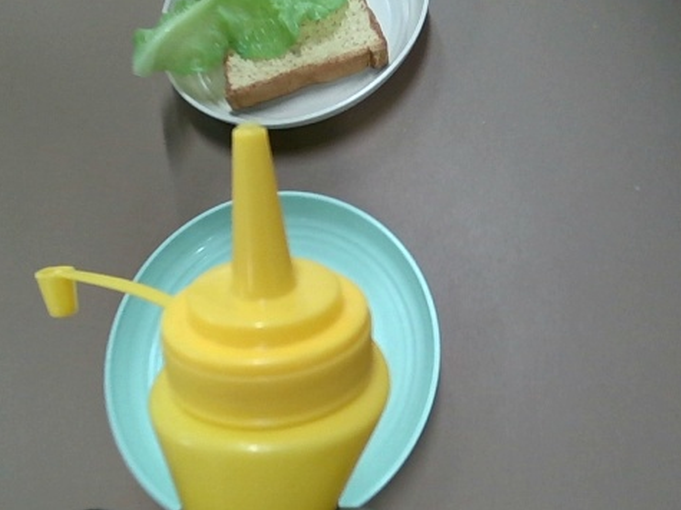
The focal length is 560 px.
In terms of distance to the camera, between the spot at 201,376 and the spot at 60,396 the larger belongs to the spot at 60,396.
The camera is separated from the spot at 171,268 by 14 inches.
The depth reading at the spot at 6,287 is 16 inches.
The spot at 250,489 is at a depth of 3 inches.
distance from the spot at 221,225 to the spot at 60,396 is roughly 6 inches
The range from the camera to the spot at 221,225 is 14 inches.
